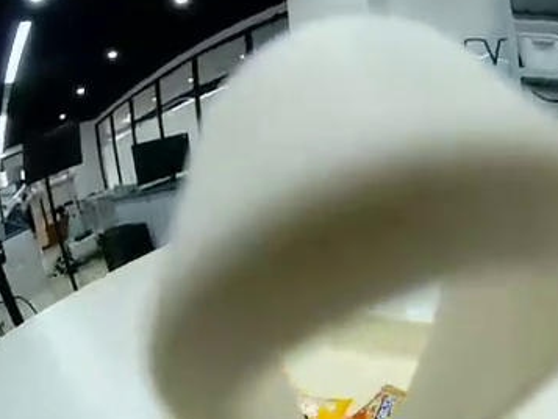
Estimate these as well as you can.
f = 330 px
Report the depth value at point (430, 8). No need to be exact.
Answer:
around 2.0 metres
Do you think point (116, 116) or point (357, 14) is closer to the camera?
Answer:
point (357, 14)
Please compare point (185, 150) and point (188, 100) and say which is nearer to the camera.
Answer:
point (185, 150)
Find the distance between point (397, 377) and the camera. No need to be exact.
Answer:
around 0.2 metres
Tell me if point (372, 407) is nearer to the camera than 0.1 metres. (yes/no)
Answer:
no
